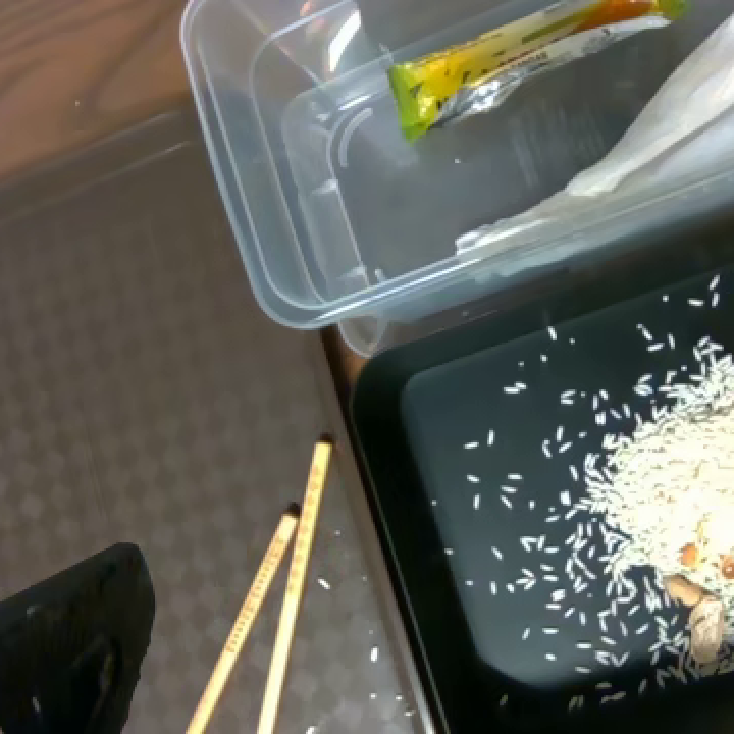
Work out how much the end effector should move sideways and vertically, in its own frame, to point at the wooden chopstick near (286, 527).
Move 9.0 cm left and 13.5 cm down.
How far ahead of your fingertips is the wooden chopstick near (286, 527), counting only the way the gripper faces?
The wooden chopstick near (286, 527) is 18.8 cm ahead.
